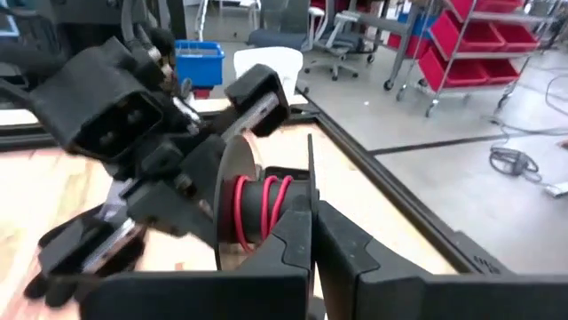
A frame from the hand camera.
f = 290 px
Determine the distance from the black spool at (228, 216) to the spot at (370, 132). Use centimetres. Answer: 244.3 centimetres
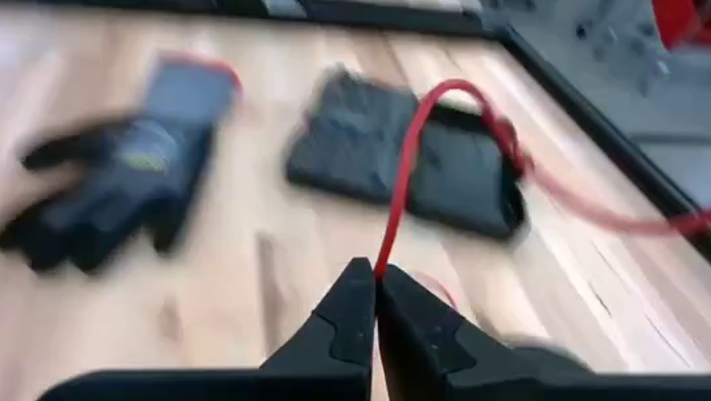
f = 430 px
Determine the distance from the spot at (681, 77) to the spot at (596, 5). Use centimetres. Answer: 72.9 centimetres
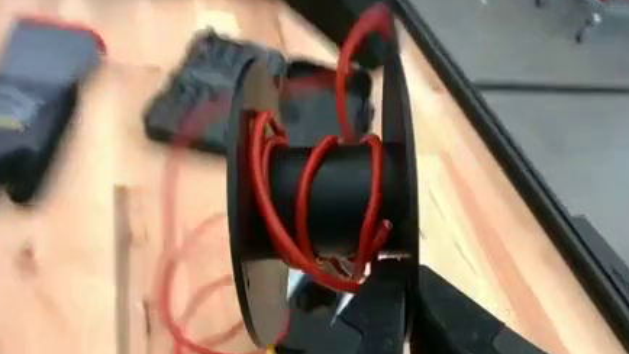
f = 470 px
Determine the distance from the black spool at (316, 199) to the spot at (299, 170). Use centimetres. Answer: 0.9 centimetres
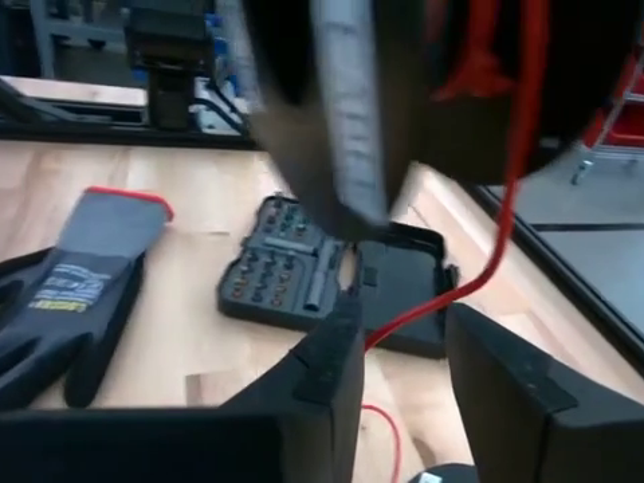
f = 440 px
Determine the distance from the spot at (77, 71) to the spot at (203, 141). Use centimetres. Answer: 215.7 centimetres
